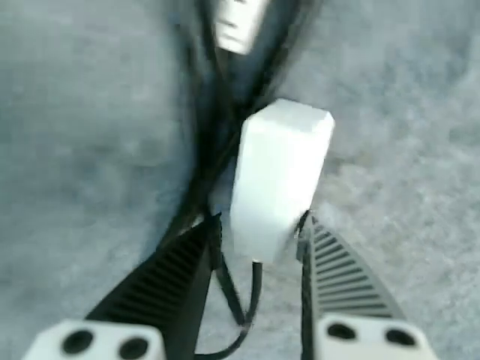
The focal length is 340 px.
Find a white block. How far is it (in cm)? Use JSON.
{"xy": [278, 172], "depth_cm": 11.7}
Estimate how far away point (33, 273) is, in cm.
16.5
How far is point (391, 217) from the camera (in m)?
0.160
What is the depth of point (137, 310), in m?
0.085
